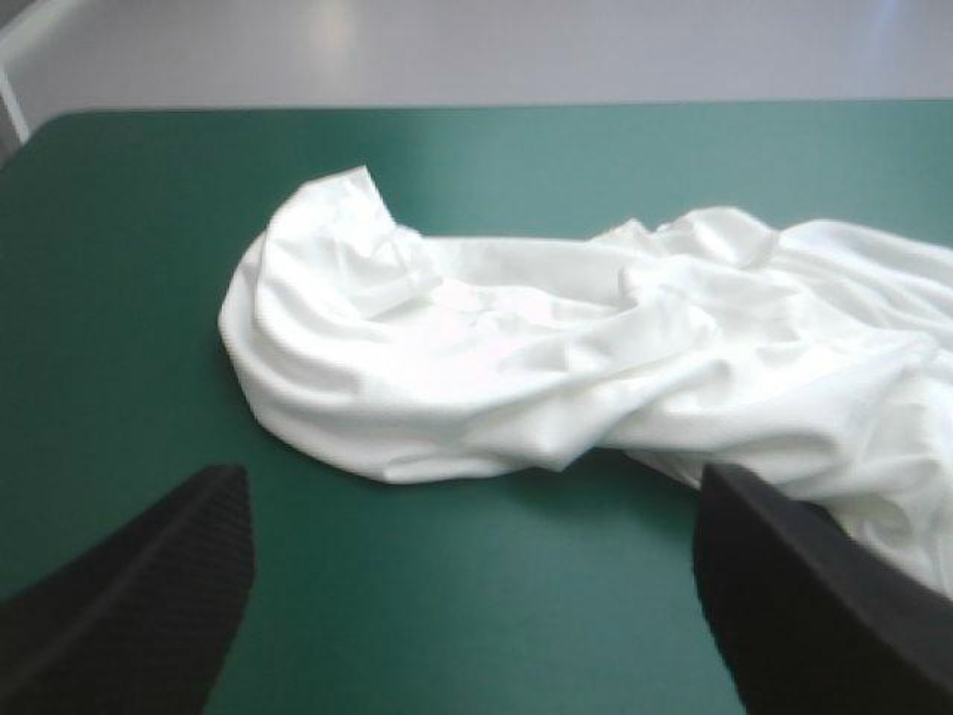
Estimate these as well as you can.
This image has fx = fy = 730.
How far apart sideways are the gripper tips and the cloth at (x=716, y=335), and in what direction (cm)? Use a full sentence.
Taken left-right from the claw, the cloth is located 11.3 centimetres to the right.
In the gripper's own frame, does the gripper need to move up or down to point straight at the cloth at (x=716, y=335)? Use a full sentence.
To aim directly at the cloth at (x=716, y=335), the end effector must shift, in its own frame, down.
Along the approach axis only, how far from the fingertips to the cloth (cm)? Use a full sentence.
Projected onto the approach axis, the distance from the fingertips to the cloth comes to 21.2 centimetres.
